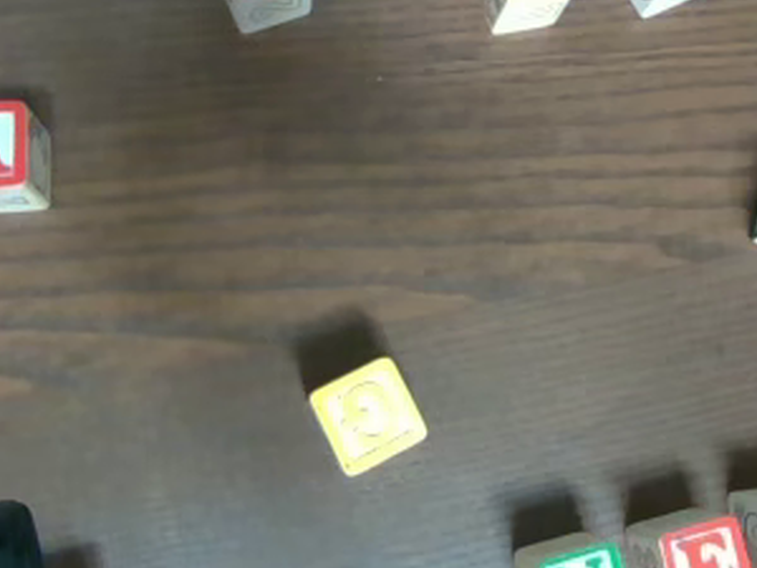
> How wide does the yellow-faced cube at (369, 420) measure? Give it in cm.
3 cm
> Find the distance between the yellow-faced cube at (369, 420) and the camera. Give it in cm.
27 cm
